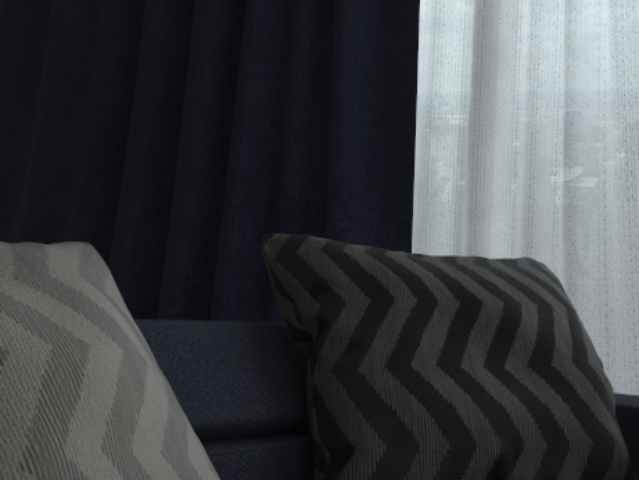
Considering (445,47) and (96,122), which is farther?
(96,122)

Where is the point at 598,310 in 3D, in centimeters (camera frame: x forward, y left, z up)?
(281, -63, -16)

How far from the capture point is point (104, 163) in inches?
140

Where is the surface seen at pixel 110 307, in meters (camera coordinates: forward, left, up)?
(1.31, 0.22, -0.07)

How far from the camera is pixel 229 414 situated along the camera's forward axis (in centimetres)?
174

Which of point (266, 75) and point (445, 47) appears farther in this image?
point (266, 75)

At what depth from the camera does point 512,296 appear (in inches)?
79.3

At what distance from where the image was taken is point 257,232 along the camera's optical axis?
325 centimetres

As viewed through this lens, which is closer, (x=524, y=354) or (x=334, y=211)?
(x=524, y=354)

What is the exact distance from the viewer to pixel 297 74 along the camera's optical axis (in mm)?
3187

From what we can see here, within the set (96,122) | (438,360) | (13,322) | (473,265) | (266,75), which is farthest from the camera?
(96,122)

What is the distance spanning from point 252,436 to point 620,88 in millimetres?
1376

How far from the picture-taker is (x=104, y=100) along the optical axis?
11.6ft

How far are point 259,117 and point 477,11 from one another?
2.17ft

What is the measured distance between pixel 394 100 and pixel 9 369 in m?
2.04

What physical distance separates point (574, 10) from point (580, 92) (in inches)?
7.6

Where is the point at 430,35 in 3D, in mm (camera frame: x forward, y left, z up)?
(3071, -282, 517)

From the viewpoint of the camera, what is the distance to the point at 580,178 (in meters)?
2.81

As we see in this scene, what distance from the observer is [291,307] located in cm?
195

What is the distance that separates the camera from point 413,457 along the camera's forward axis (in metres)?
1.78

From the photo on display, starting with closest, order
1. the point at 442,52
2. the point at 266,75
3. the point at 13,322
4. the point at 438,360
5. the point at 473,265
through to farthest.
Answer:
the point at 13,322 < the point at 438,360 < the point at 473,265 < the point at 442,52 < the point at 266,75

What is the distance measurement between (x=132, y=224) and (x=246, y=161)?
41cm

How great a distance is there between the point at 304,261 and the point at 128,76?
1.77m
